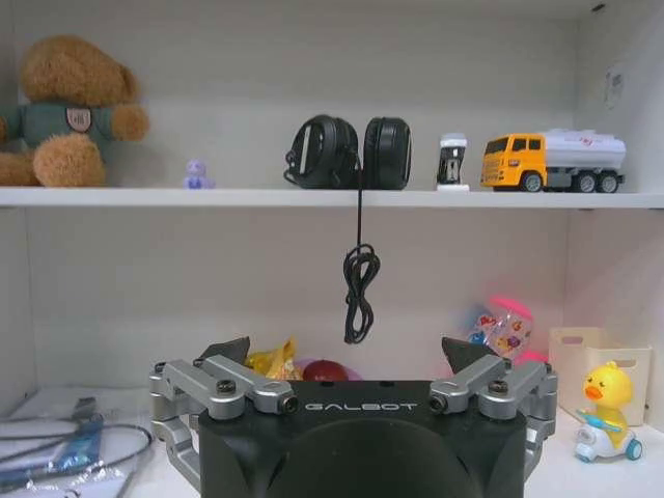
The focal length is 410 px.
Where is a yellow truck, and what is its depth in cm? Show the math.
Location: (560, 160)
Endpoints: (483, 160), (623, 162)
Size in pixels = √((623 − 483)² + (162 − 160)²) = 140 px
Physical size ≈ 20.1 cm
Distance from the camera = focal length × physical size / size in pixels = 410 × 20.1 / 140 = 58.9 cm
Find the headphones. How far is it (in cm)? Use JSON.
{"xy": [348, 153], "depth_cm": 48.2}
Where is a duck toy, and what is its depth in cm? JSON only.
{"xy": [602, 410], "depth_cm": 52.3}
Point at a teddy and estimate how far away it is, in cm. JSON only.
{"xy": [67, 109], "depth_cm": 56.2}
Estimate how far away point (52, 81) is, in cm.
53.9
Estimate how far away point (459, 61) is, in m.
0.713
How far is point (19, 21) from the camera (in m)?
0.626
